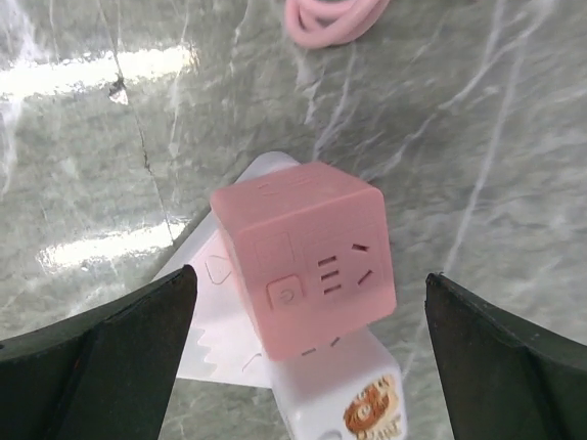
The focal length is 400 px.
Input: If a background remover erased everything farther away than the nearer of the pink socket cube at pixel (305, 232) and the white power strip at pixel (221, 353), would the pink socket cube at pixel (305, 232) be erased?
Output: no
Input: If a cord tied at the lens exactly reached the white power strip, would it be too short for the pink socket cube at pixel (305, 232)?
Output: no
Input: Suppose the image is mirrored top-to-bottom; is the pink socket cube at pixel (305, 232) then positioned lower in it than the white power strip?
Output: yes
